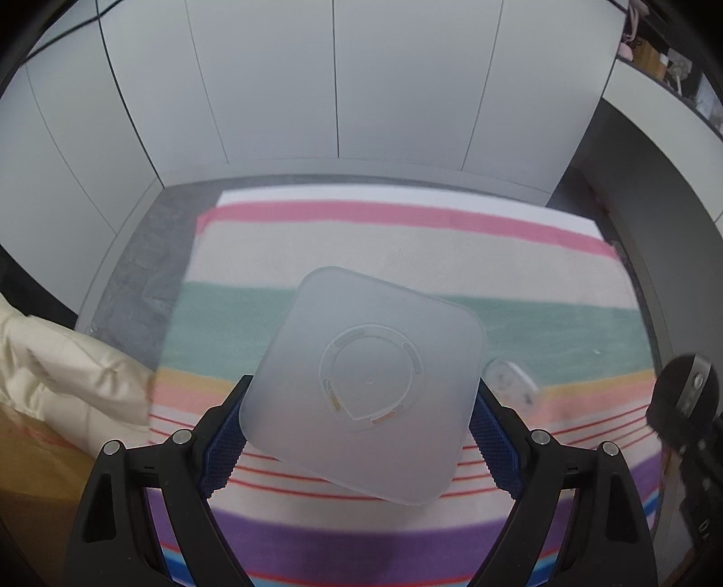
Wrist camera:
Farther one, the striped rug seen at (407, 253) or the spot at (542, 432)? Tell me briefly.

The striped rug seen at (407, 253), it's more distant.

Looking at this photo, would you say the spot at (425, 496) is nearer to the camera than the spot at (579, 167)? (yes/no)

yes

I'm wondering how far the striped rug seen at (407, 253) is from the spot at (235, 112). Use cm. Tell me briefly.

That's roughly 96.0 centimetres.

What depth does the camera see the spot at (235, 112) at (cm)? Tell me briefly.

I'd say 75.6 centimetres.

